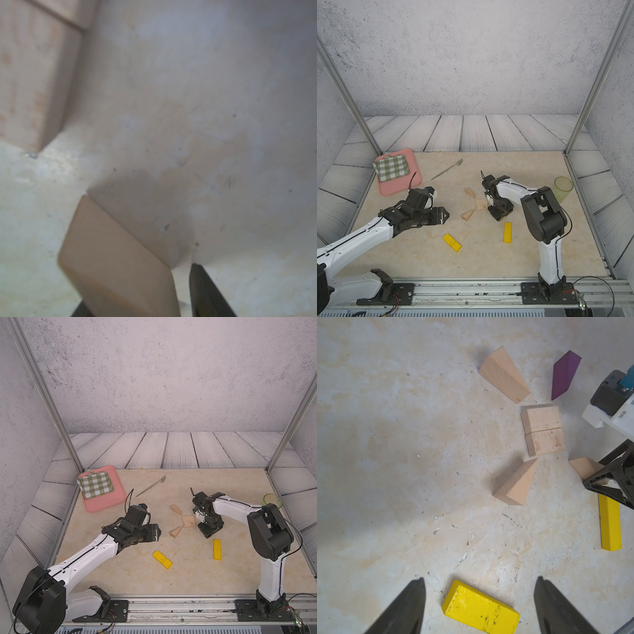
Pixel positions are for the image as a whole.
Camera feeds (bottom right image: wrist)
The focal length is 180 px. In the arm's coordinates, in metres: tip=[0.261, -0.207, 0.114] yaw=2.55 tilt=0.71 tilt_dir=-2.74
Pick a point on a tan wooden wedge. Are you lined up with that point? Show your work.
Tan wooden wedge: at (516, 483)
Spot straight below the gripper: (433, 544)
Error right in the image ≈ 0.085 m
Error up in the image ≈ 0.060 m
Image right, in the arm's axes = (cos(yaw), sin(yaw)) = (cos(2.55), sin(2.55)) = (-0.830, 0.558)
Image up, in the arm's axes = (-sin(yaw), cos(yaw)) = (-0.558, -0.830)
Move = error right × image right + error up × image up = 0.085 × (-0.830, 0.558) + 0.060 × (-0.558, -0.830) = (-0.104, -0.002) m
New position = tip + move = (0.261, -0.207) + (-0.104, -0.002) = (0.157, -0.209) m
Length of the move = √((-0.104)² + (-0.002)²) = 0.104 m
Lined up (within 0.02 m)? 0.104 ≥ 0.02, so no
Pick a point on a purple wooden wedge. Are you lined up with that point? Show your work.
Purple wooden wedge: at (564, 375)
Spot straight below the gripper: (433, 544)
Error right in the image ≈ 0.174 m
Error up in the image ≈ 0.209 m
Image right, in the arm's axes = (cos(yaw), sin(yaw)) = (cos(2.55), sin(2.55)) = (-0.830, 0.558)
Image up, in the arm's axes = (-sin(yaw), cos(yaw)) = (-0.558, -0.830)
Move = error right × image right + error up × image up = 0.174 × (-0.830, 0.558) + 0.209 × (-0.558, -0.830) = (-0.261, -0.076) m
New position = tip + move = (0.261, -0.207) + (-0.261, -0.076) = (0.000, -0.283) m
Length of the move = √((-0.261)² + (-0.076)²) = 0.272 m
Lined up (within 0.02 m)? 0.272 ≥ 0.02, so no
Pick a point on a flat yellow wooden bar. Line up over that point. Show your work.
Flat yellow wooden bar: at (480, 609)
Spot straight below the gripper: (433, 544)
Error right in the image ≈ 0.047 m
Error up in the image ≈ -0.063 m
Image right, in the arm's axes = (cos(yaw), sin(yaw)) = (cos(2.55), sin(2.55)) = (-0.830, 0.558)
Image up, in the arm's axes = (-sin(yaw), cos(yaw)) = (-0.558, -0.830)
Move = error right × image right + error up × image up = 0.047 × (-0.830, 0.558) + (-0.063) × (-0.558, -0.830) = (-0.004, 0.079) m
New position = tip + move = (0.261, -0.207) + (-0.004, 0.079) = (0.257, -0.128) m
Length of the move = √((-0.004)² + 0.079²) = 0.079 m
Lined up to begin with (within 0.02 m)? 0.079 ≥ 0.02, so no
